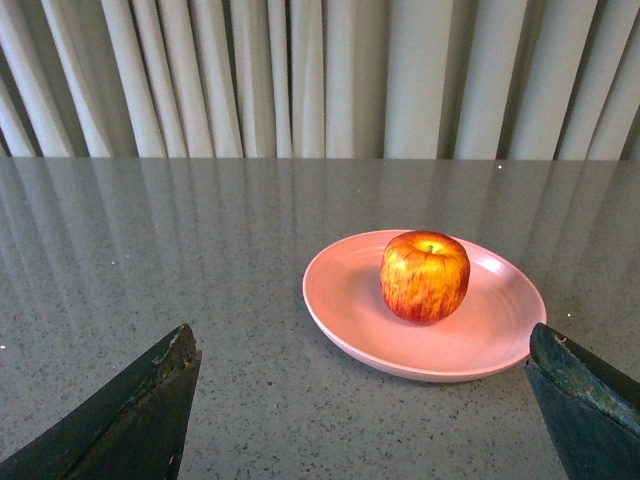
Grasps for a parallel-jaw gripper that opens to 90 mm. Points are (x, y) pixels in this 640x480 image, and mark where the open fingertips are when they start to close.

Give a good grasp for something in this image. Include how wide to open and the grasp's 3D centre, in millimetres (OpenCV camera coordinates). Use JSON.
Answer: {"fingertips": [[367, 271], [481, 290]], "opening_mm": 90, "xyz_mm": [83, 28, 320]}

